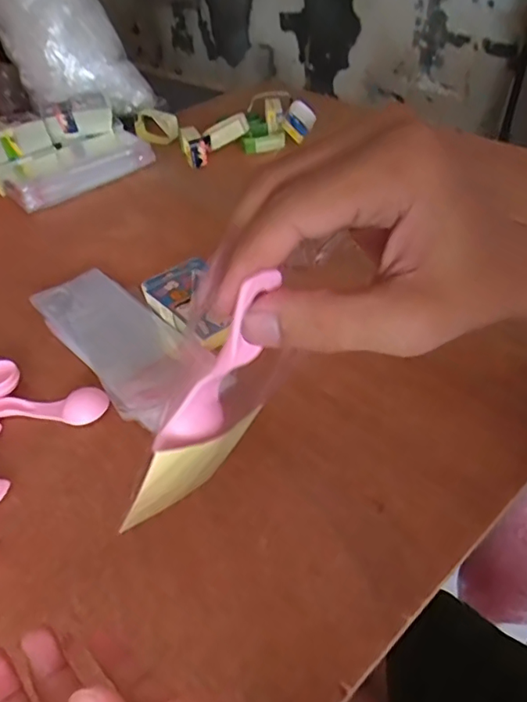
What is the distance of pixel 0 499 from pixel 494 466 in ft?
1.17

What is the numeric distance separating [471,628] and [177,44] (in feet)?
7.89

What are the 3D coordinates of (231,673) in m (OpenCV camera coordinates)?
(-0.017, 0.176, 0.301)

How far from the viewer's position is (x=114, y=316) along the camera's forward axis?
0.54 metres

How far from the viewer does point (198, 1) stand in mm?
2004

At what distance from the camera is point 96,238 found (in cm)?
68.5

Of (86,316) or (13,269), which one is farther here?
(13,269)

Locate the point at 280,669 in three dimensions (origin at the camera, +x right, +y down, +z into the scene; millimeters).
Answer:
(9, 173, 301)

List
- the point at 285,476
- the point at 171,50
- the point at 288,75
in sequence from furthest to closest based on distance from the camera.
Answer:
1. the point at 171,50
2. the point at 288,75
3. the point at 285,476

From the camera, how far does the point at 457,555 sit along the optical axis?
33.4 centimetres

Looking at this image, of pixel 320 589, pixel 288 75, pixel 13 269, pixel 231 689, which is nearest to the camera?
pixel 231 689

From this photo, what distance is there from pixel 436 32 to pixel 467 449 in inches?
48.73

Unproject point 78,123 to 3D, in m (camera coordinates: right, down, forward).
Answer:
(-0.280, -0.345, 0.837)

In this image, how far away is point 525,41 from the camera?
1097 mm

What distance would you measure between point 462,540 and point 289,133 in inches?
27.36

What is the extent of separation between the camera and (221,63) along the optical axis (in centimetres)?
206.8

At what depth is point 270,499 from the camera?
38.0 centimetres

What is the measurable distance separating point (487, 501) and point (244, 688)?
19.1 centimetres

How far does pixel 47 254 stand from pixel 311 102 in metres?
0.52

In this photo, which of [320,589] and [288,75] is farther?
[288,75]

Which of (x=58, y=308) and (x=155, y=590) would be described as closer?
(x=155, y=590)

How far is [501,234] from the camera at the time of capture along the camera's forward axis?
0.20 metres

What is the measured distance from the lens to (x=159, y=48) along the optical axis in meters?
2.50
